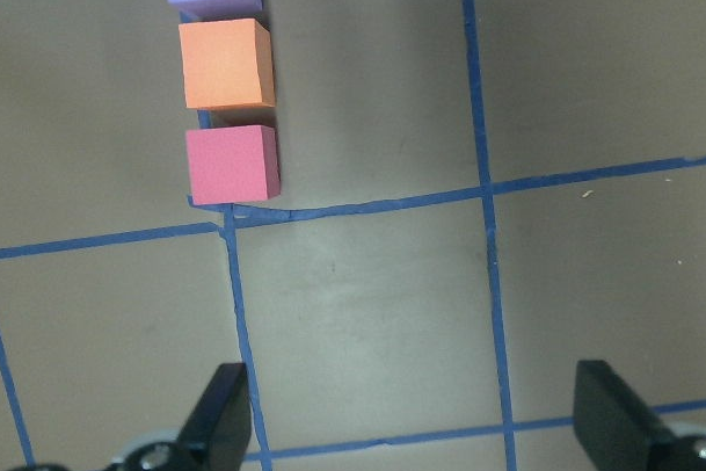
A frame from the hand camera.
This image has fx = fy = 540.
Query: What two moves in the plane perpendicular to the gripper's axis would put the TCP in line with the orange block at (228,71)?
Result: 0.128 metres left, 0.108 metres up
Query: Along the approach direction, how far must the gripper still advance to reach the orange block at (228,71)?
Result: ~0.278 metres
